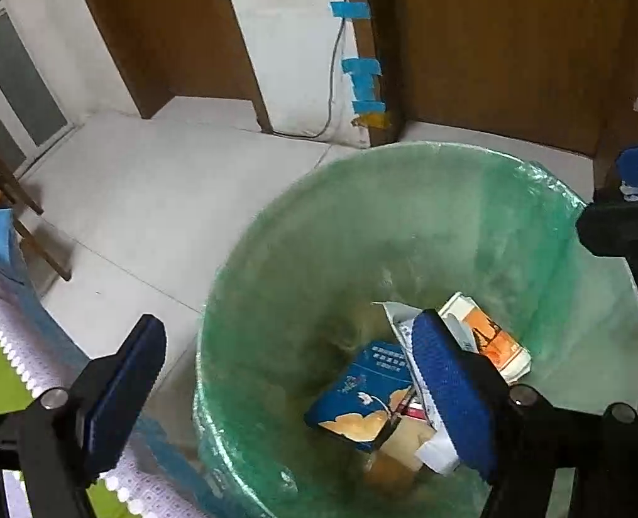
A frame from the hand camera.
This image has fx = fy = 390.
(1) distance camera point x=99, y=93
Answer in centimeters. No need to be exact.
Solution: Roughly 196 centimeters.
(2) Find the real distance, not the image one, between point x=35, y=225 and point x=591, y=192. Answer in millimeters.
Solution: Roughly 2394 millimeters.
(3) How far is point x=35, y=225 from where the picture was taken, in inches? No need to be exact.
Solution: Roughly 61 inches.
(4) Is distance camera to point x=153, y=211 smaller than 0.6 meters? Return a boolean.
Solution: False
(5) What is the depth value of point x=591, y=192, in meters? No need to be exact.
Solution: Roughly 1.09 meters.
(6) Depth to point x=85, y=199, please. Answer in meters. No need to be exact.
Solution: Roughly 1.59 meters.
